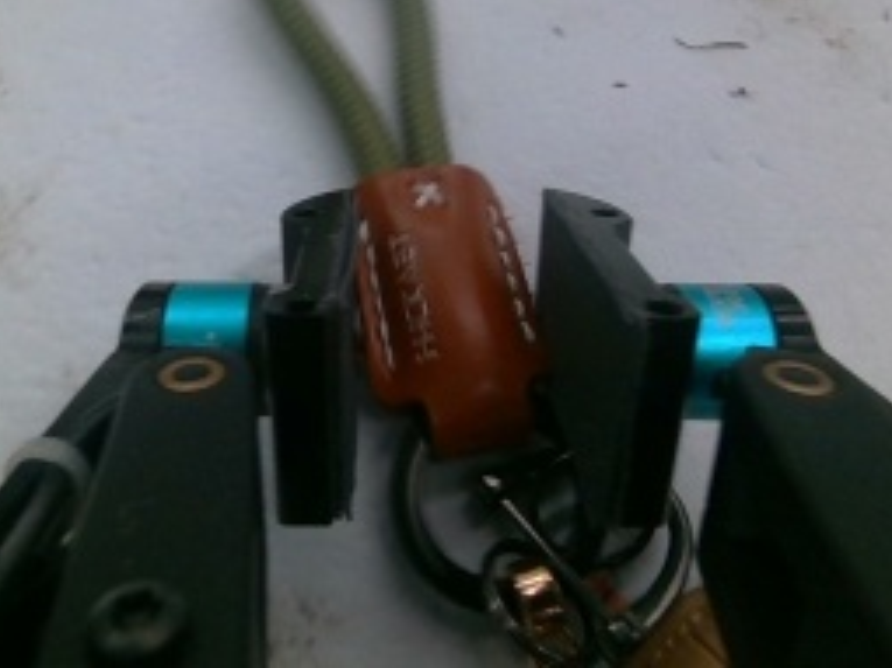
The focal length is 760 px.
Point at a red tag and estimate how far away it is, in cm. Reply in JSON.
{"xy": [456, 354], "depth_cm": 9.0}
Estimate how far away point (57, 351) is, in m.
0.110
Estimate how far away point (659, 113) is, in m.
0.126
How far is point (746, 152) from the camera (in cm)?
12.2
